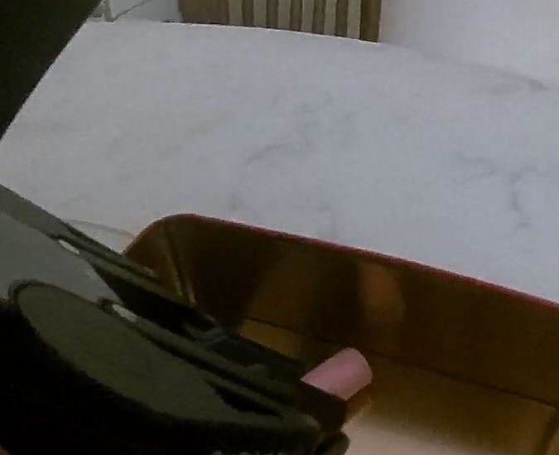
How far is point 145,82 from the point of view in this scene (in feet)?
1.67

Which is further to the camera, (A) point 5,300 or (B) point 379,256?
(B) point 379,256

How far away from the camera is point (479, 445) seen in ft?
0.69

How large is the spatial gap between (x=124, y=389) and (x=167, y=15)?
1236mm

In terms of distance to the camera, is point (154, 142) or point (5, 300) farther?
point (154, 142)

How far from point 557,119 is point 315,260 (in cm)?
27.5

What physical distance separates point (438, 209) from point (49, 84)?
393 mm

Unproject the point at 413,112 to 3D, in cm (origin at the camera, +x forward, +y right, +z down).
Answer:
(42.1, 9.0, -8.3)

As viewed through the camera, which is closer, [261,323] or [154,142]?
[261,323]

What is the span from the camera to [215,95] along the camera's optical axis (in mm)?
470

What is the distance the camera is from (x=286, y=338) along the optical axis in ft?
0.85

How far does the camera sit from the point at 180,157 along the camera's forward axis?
15.85 inches

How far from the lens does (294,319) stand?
9.97 inches

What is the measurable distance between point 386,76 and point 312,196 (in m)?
0.17

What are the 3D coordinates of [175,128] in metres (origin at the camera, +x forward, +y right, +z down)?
(0.436, -0.074, -0.072)

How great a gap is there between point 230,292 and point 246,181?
0.412 feet

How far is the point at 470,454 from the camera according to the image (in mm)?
210

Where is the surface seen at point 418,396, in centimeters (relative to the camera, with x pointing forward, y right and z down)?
(23.0, 5.4, 6.5)

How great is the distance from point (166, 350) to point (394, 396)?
0.422 ft

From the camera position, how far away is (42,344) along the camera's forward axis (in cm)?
9.1

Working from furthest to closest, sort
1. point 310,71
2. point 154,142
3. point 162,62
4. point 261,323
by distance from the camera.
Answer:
point 162,62 > point 310,71 > point 154,142 > point 261,323

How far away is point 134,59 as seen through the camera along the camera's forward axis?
559mm

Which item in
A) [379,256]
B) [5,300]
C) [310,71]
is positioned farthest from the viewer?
[310,71]
